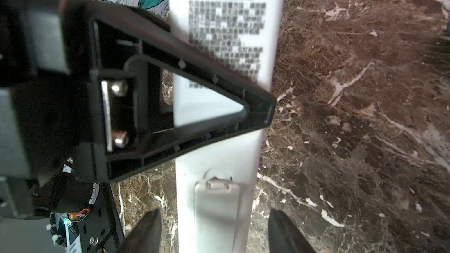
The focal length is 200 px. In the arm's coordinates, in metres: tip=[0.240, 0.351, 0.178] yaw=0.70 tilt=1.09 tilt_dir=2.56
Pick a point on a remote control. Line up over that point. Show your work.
Remote control: pixel (223, 19)
Spot straight below the gripper: (226, 223)
Error right in the picture ≈ 0.032 m
Error up in the picture ≈ 0.063 m
Picture right, in the arm's axes = (cos(yaw), sin(yaw)) = (cos(0.70), sin(0.70)) = (0.765, 0.644)
Picture up, in the arm's axes = (-sin(yaw), cos(yaw)) = (-0.644, 0.765)
Move = error right × picture right + error up × picture up = 0.032 × (0.765, 0.644) + 0.063 × (-0.644, 0.765) = (-0.016, 0.069) m
Goal = tip + move = (0.240, 0.351) + (-0.016, 0.069) = (0.224, 0.420) m
Distance to move = √((-0.016)² + 0.069²) = 0.071 m
Lined up to begin with (within 0.02 m)? 0.071 ≥ 0.02, so no
